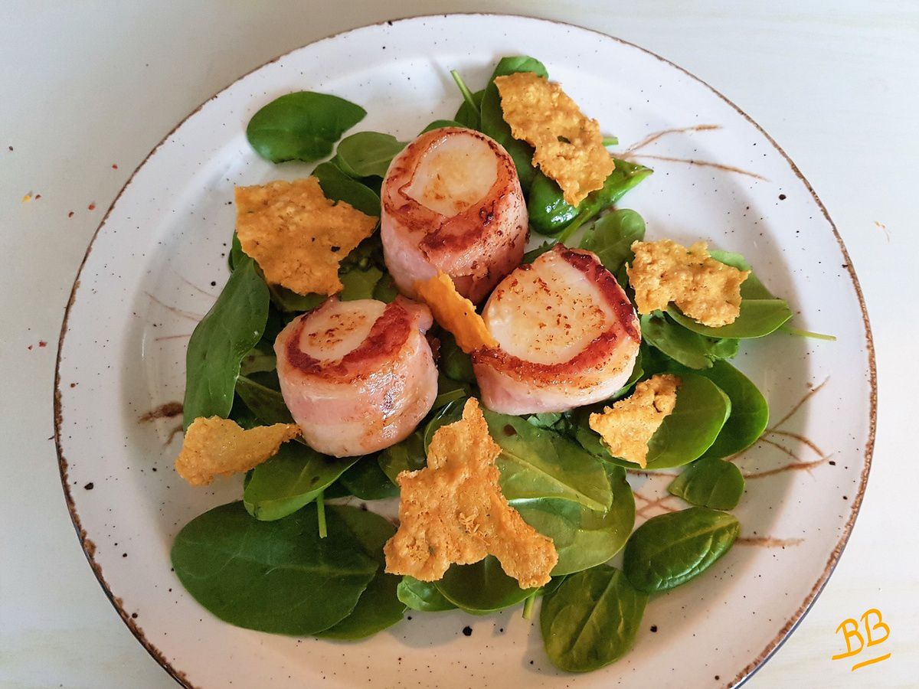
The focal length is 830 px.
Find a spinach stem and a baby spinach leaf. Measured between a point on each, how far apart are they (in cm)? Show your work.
Spinach stem: pixel (807, 334), depth: about 27.7 cm
Baby spinach leaf: pixel (273, 569), depth: about 26.0 cm
Gap across the image: about 18.9 cm
Depth gap = 27.7 - 26.0 = 1.7 cm
Straight-line distance = sqrt(gap across the image^2 + depth gap^2) = sqrt(18.9^2 + 1.7^2) = 19.0 cm
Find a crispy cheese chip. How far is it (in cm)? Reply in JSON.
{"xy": [464, 511], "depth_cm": 24.7}
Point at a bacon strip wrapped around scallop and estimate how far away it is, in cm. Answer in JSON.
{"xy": [452, 211], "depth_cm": 26.9}
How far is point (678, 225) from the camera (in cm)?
30.4
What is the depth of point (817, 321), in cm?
28.1
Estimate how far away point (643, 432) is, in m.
0.27
